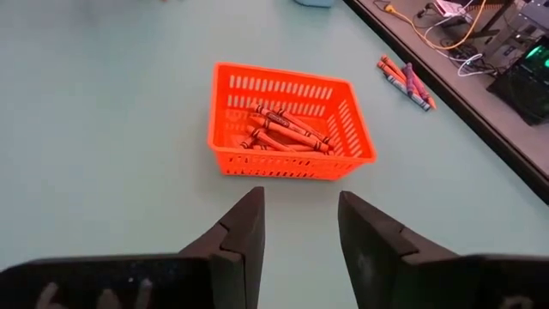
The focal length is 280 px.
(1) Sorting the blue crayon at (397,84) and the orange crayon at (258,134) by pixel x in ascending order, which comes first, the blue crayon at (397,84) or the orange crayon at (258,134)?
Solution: the orange crayon
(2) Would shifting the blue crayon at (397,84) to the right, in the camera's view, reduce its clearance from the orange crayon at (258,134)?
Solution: no
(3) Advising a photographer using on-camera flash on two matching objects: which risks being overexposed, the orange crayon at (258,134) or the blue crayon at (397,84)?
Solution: the orange crayon
